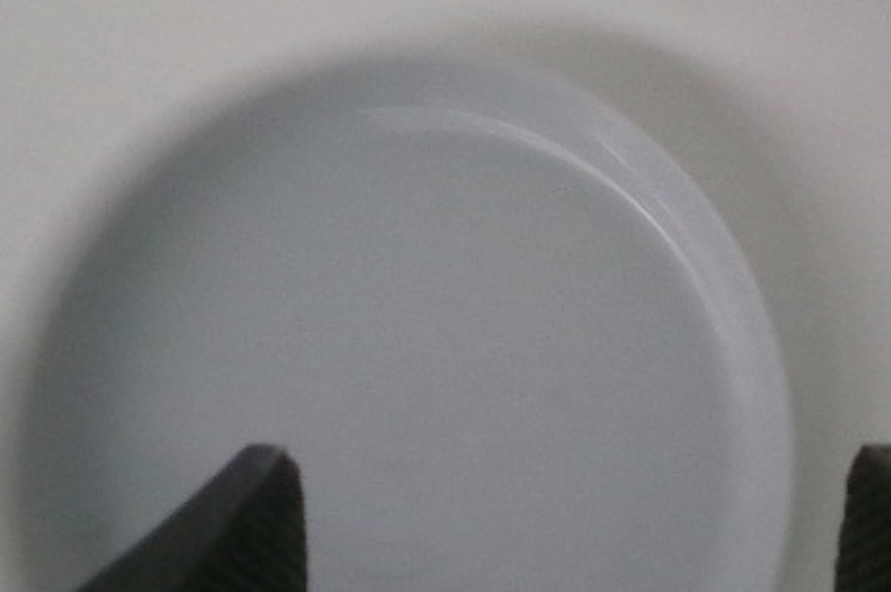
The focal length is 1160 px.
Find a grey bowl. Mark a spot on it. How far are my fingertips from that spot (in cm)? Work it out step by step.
Where the fingertips would meet: at (565, 535), depth ≈ 11.9 cm
Grey bowl: at (405, 371), depth ≈ 26.4 cm
Forward = object depth - fingertip depth = 26.4 - 11.9 = 14.5 cm
Right of the fingertips ≈ -2.7 cm
Down from the fingertips ≈ 0.2 cm
Total distance = √(forward² + right² + down²) = √(14.5² + (-2.7)² + 0.2²) = 14.8 cm
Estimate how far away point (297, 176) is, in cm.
29.0
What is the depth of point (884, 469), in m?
0.108
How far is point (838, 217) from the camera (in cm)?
25.5
